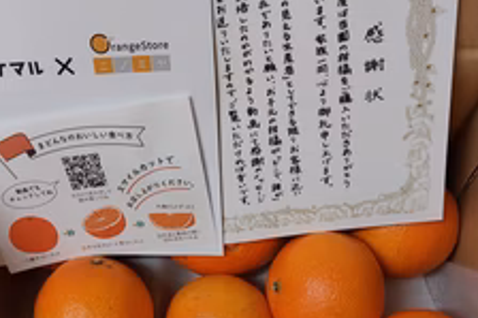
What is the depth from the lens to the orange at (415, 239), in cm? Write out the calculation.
Edges: (358, 238), (453, 195)
True size across the line of sight ≈ 7.5 cm
Size in the image = √((453 − 358)² + (238 − 195)²) = 104 px
Focal length ≈ 590 px
Depth = focal length × true size / size in the image = 590 × 7.5 / 104 = 42.5 cm
